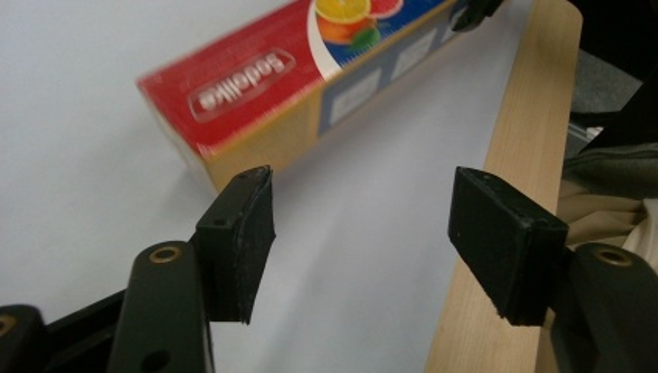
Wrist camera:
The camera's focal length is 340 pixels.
Input: How far off is the food wrap box located at (311, 86) from whoever took this picture?
Output: 16.2 cm
Input: Work out how far the spot at (373, 52) is from the camera's viewpoint.
Output: 17.7 cm
Input: What depth does the camera see the spot at (86, 283) at?
Output: 17.2 cm
Input: What distance is the spot at (92, 115) from the camera at?
Output: 21.0 cm
Input: Find the depth of the spot at (145, 142).
Output: 20.9 cm
Input: Which of the spot at (489, 328) and the spot at (304, 314) is the camera farther from?
Output: The spot at (489, 328)
Input: Looking at this photo, what's the depth of the spot at (141, 163)?
Output: 20.3 cm
Input: how far between the food wrap box located at (311, 86) and the spot at (304, 314)
Output: 12.1 cm
